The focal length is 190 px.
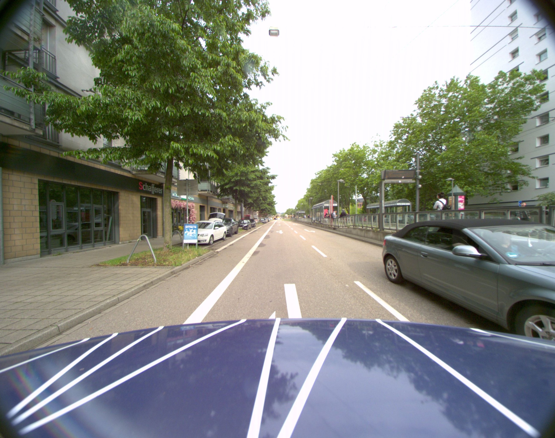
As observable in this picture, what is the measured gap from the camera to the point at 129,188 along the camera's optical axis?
451 inches

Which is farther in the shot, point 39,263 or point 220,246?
point 220,246

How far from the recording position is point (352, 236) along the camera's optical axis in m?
13.8

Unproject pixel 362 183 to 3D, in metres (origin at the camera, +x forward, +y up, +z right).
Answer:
(39.75, 7.74, 17.04)

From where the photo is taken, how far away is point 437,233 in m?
3.28

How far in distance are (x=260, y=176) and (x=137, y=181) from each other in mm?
12930

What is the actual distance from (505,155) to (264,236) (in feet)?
119

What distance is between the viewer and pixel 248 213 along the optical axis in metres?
56.9

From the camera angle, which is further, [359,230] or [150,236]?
[150,236]

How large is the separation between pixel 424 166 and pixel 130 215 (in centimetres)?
3917

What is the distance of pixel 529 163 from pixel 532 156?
97 cm

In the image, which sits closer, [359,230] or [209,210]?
[359,230]

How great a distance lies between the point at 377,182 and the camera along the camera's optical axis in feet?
106

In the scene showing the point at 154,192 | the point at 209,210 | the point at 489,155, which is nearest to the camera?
the point at 154,192

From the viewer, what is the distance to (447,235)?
10.1ft

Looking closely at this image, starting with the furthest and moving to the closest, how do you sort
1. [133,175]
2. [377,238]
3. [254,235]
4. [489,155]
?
[489,155] → [254,235] → [133,175] → [377,238]

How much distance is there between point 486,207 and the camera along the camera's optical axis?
101 feet

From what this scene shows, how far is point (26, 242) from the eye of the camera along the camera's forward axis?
6921mm

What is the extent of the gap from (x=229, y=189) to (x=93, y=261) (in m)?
17.3

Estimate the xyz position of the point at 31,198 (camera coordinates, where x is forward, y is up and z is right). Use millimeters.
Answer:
(7046, 807, -8929)

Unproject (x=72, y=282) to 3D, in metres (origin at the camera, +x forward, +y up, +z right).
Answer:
(5.03, -1.59, -5.32)

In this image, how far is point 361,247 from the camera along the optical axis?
32.8 feet

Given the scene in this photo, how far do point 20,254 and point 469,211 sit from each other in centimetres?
4370
